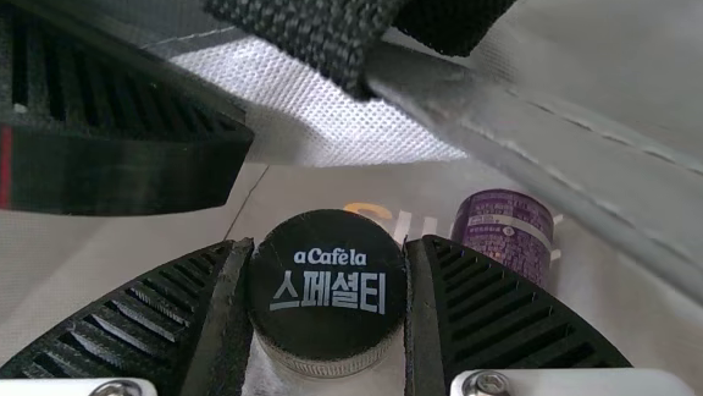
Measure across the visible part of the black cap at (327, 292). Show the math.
Real span: about 3.8 cm
Endpoints: (327, 210), (327, 375)
Span in pixels = 375 - 210 = 165 px
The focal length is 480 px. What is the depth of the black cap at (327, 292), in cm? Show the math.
Distance = focal length * real span / span in pixels = 480 * 3.8 / 165 = 11.1 cm
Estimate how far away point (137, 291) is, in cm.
9.4
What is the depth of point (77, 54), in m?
0.092
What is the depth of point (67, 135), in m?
0.080
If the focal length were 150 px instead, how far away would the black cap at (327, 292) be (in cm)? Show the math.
Distance = focal length * real span / span in pixels = 150 * 3.8 / 165 = 3.5 cm
